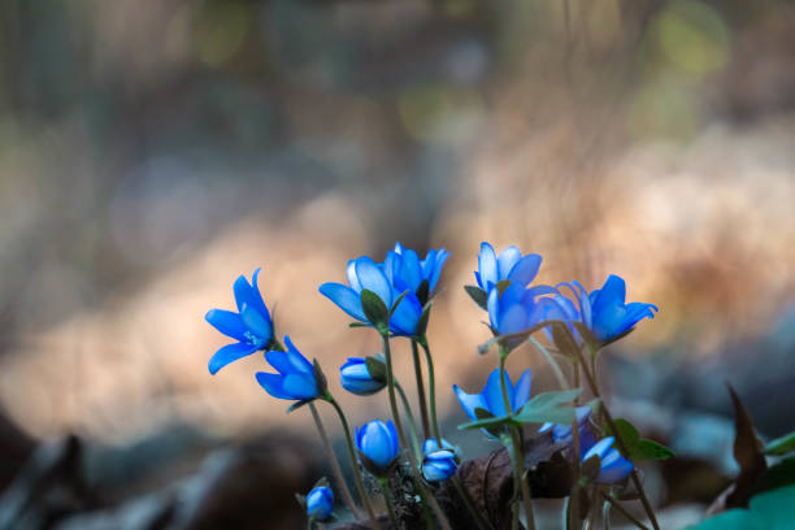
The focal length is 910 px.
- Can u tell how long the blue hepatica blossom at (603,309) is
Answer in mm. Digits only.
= 24
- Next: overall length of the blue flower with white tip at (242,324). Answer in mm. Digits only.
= 26
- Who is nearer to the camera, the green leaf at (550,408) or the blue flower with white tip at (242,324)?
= green leaf
